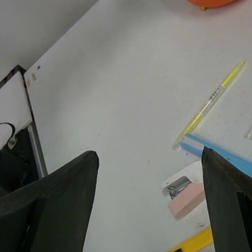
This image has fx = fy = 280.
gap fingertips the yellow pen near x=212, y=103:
23.1 centimetres.
